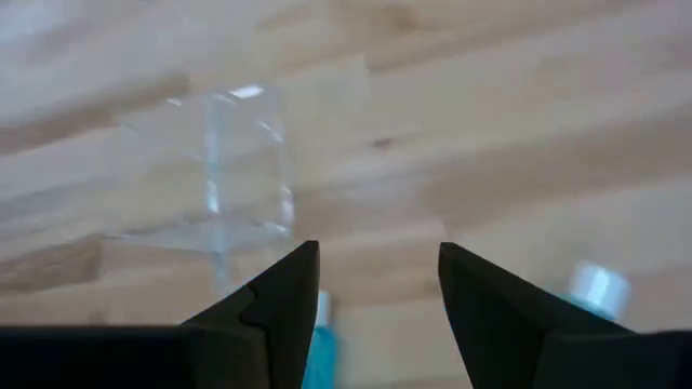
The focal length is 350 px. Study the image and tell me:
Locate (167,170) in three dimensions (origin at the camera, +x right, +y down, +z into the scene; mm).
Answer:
(-144, -20, 282)

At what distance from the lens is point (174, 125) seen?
0.949ft

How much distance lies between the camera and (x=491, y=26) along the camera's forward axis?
235 mm

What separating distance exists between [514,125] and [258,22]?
0.708 ft

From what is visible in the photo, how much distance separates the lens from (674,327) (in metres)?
0.175

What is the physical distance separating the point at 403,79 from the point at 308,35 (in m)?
0.087

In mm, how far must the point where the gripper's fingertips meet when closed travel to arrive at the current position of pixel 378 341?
124

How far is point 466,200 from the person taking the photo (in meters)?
0.216

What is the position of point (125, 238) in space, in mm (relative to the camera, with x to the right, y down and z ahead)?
(-176, 34, 278)

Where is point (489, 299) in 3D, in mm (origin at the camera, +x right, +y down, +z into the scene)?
(30, 22, 73)

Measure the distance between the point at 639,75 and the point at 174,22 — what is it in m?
0.356

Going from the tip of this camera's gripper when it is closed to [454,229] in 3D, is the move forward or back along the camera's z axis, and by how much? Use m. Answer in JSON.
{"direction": "forward", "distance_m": 0.104}

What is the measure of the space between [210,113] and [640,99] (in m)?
0.291

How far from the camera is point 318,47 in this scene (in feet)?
0.882

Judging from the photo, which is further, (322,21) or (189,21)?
(189,21)

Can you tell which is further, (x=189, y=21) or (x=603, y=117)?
(x=189, y=21)

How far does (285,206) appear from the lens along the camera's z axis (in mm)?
247

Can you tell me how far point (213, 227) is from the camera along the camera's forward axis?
10.21 inches

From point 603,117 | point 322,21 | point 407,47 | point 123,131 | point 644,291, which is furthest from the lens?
point 123,131

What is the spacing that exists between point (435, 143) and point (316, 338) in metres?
0.142

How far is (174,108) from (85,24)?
16.2 centimetres

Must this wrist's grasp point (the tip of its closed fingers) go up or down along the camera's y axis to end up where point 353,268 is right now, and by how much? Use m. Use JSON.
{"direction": "down", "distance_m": 0.028}

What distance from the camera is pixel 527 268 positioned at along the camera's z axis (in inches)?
7.82

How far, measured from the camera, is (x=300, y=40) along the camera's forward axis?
27.4cm

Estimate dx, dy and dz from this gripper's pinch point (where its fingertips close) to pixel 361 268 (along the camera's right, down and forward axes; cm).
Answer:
(-0.1, 2.8, 11.4)

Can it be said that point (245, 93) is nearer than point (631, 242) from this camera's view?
No

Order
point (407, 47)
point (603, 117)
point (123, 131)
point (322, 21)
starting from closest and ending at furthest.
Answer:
point (603, 117) < point (407, 47) < point (322, 21) < point (123, 131)
